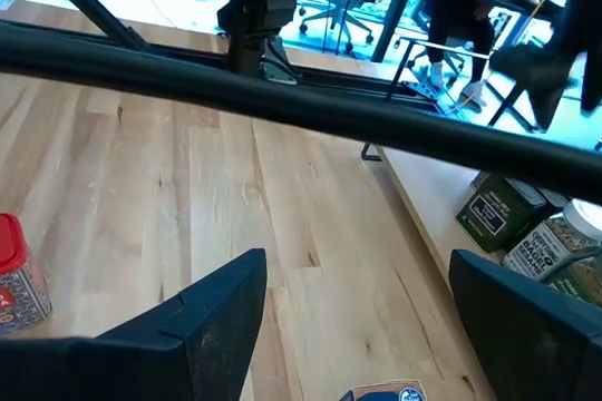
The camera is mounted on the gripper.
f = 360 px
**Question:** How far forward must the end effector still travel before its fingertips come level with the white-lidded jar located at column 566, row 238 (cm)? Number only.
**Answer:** 20.3

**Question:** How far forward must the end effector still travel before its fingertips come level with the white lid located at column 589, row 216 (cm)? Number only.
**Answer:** 20.1

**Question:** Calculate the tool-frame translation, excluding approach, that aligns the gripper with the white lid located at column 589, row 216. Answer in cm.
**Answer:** right 22.5 / down 6.9

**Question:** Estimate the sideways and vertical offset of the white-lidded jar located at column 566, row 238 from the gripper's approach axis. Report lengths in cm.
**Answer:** right 21.2 / down 9.2

